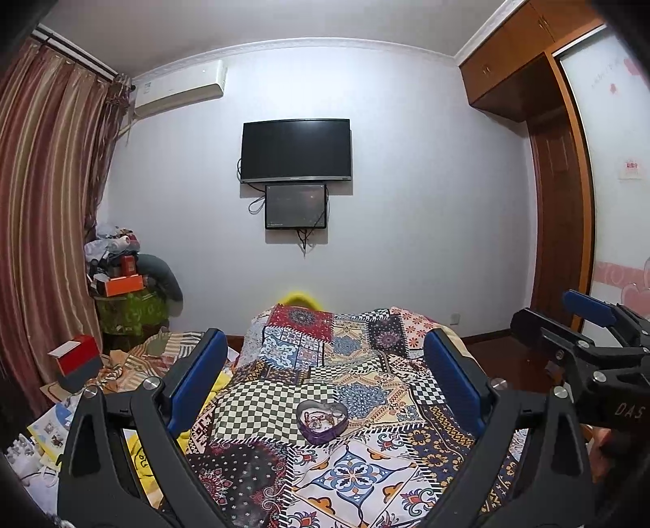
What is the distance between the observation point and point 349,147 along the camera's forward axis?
1.516 m

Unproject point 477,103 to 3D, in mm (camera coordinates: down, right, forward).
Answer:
(-1313, 1256, 1475)

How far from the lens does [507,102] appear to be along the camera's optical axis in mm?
1310

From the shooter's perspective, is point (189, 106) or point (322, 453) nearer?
point (322, 453)

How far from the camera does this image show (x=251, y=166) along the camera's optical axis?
1.507 meters

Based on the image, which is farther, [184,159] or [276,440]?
[184,159]

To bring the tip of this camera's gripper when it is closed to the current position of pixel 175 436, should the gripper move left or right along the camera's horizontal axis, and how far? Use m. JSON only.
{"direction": "left", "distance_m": 0.050}

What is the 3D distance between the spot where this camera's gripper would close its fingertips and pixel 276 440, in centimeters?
37.3

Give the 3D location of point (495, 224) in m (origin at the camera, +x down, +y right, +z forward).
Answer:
(-0.305, 1.381, 1.690)

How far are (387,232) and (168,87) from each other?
2.073m

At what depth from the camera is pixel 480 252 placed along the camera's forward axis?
171.8cm

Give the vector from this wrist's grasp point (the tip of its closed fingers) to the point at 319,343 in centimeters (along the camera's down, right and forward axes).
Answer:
(25.4, -2.4, 71.9)

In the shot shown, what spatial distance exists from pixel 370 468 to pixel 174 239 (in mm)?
1853

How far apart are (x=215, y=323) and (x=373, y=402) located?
155.9cm

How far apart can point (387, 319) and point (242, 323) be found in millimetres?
1147

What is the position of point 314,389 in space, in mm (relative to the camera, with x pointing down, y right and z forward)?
(292, -26, 519)

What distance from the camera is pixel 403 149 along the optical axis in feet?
5.230

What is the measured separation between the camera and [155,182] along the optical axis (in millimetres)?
1546

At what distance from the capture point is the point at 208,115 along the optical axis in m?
1.502

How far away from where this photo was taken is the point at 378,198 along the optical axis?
1.635 metres

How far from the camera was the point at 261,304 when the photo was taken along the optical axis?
5.594 ft

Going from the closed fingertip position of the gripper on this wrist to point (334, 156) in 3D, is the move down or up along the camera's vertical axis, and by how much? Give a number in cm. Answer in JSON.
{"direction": "up", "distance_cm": 71.6}

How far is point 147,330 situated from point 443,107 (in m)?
2.698

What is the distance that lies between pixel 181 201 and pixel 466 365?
75.81 inches

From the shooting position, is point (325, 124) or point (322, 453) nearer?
point (322, 453)
